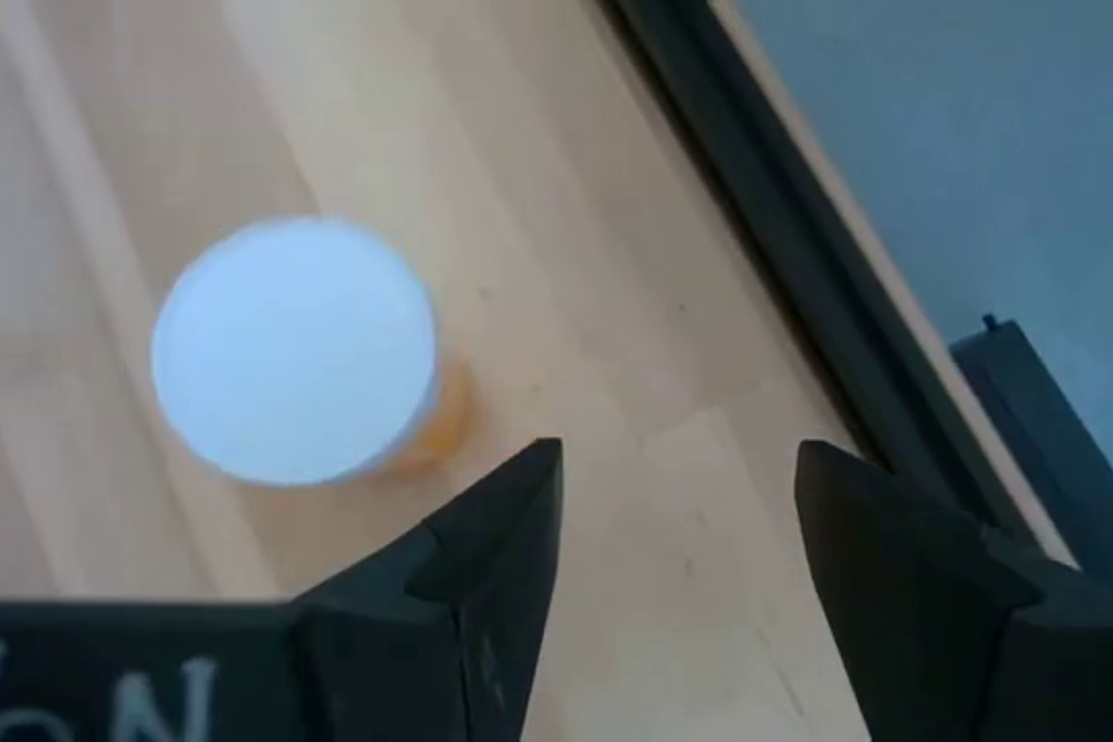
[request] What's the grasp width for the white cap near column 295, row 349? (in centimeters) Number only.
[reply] 4.6
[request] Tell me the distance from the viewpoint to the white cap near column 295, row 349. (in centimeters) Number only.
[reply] 11.0
